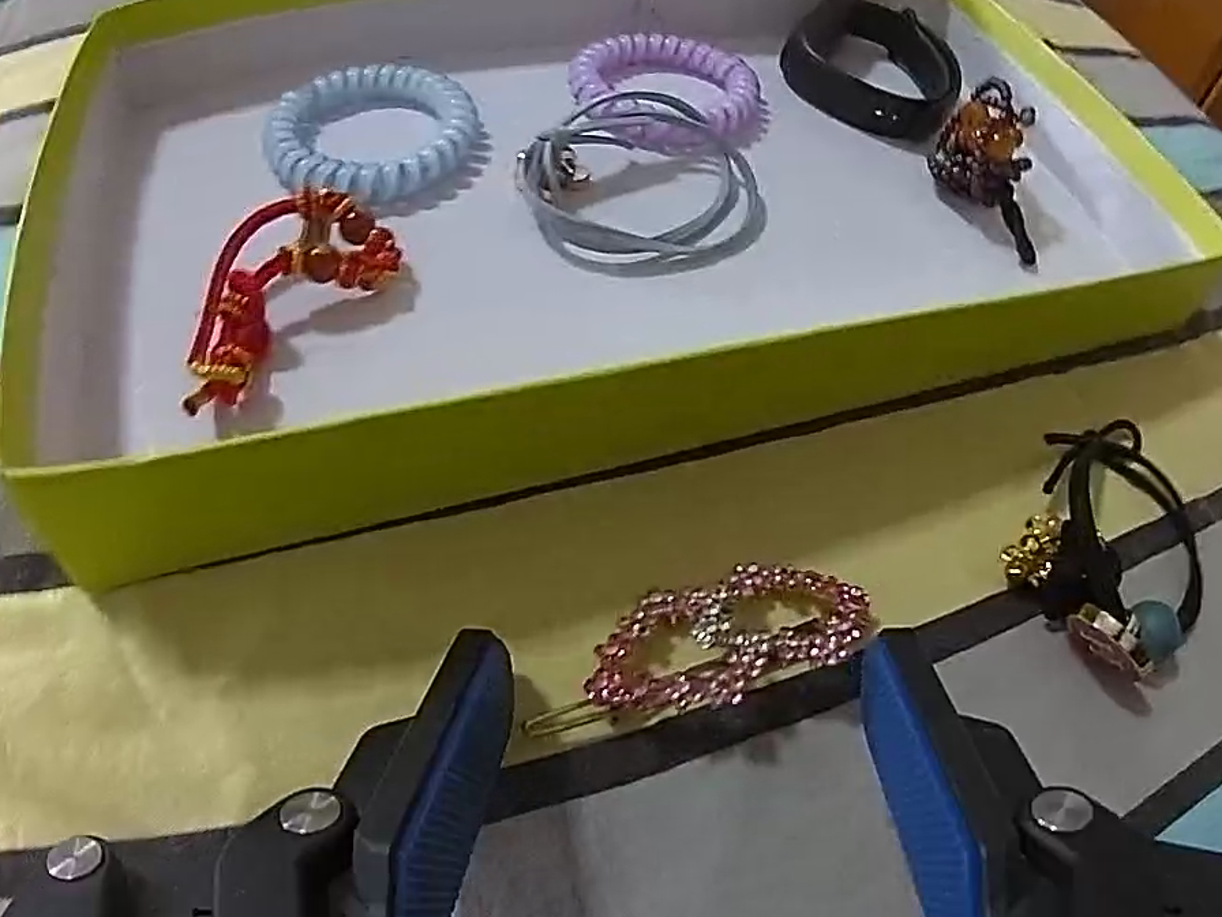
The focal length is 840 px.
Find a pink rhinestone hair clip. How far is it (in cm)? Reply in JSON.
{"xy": [743, 655], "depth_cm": 13.5}
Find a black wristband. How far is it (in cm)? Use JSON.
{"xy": [850, 101], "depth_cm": 22.7}
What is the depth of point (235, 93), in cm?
18.8
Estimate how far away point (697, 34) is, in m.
0.243
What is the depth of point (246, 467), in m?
0.104
